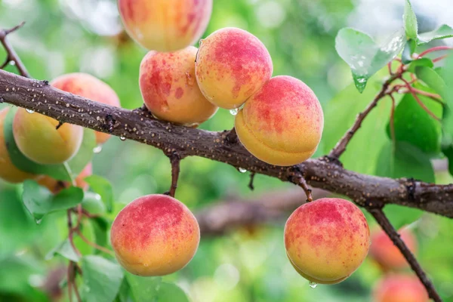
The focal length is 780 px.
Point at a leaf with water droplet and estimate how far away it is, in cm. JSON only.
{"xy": [366, 53], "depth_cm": 43.6}
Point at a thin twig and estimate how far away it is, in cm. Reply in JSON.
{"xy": [174, 173], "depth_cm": 44.6}
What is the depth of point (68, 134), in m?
0.475
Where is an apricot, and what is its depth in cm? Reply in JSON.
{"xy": [281, 122], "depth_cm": 40.1}
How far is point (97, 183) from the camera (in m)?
0.522
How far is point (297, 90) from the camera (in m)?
0.408
